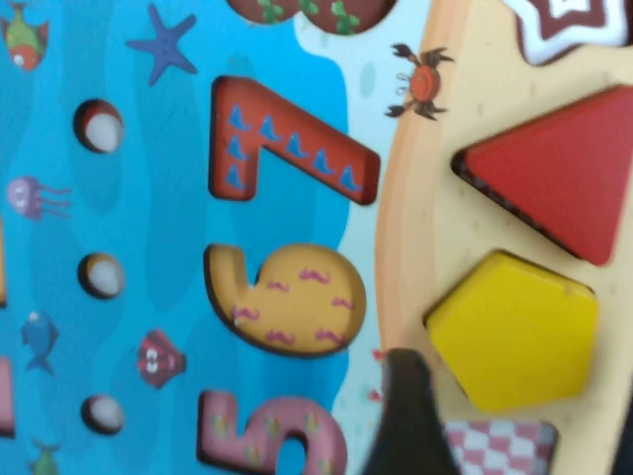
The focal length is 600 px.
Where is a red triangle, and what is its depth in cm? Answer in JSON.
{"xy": [559, 178], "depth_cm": 11.8}
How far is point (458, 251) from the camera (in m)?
0.129
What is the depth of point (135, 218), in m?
0.138
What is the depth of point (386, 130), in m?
0.125
